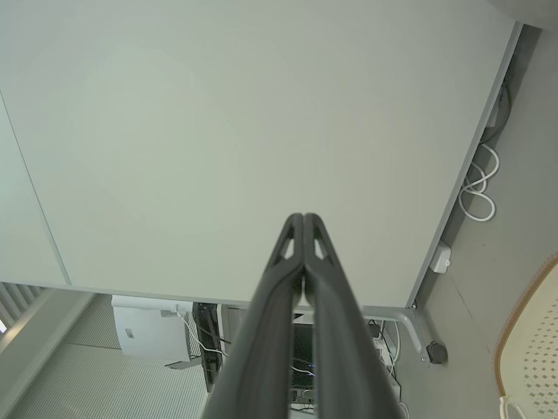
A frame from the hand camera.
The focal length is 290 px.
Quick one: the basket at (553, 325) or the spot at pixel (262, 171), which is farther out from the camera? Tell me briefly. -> That would be the spot at pixel (262, 171).
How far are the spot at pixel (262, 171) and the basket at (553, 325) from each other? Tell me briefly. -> The distance is about 0.652 m.
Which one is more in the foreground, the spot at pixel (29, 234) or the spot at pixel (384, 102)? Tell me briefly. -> the spot at pixel (384, 102)
